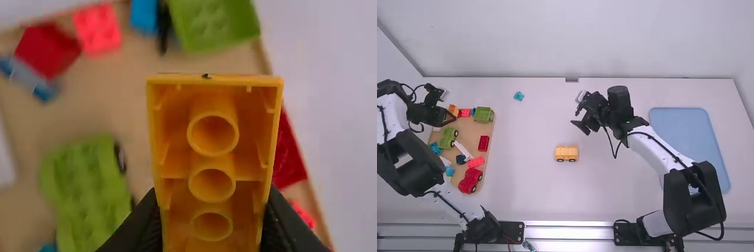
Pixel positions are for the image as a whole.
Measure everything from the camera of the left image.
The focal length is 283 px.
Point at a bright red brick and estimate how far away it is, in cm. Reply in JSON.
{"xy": [97, 28], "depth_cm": 22.6}
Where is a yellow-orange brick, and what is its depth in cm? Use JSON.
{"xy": [215, 212], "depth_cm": 8.4}
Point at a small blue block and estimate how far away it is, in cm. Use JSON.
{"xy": [144, 8], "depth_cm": 22.3}
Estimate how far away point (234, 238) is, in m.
0.090
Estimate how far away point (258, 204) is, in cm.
8.1
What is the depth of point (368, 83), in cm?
29.4
